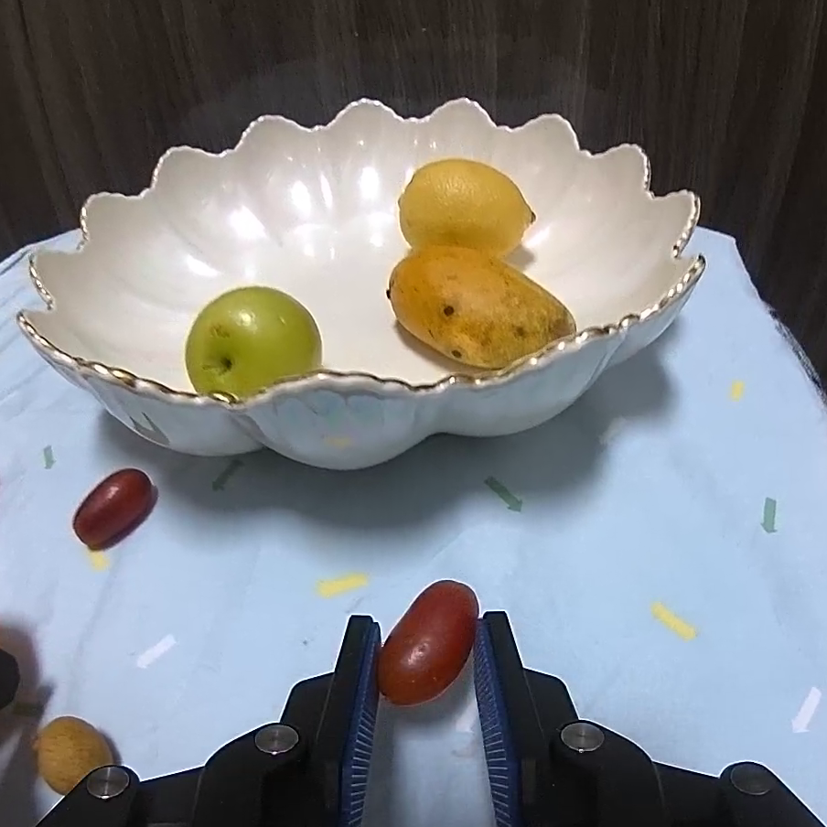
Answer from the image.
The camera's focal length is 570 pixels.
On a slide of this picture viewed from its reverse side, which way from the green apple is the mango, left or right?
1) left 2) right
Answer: 1
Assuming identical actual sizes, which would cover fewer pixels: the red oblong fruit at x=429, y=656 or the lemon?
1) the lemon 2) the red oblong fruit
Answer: 1
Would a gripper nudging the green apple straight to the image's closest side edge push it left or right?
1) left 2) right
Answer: 1
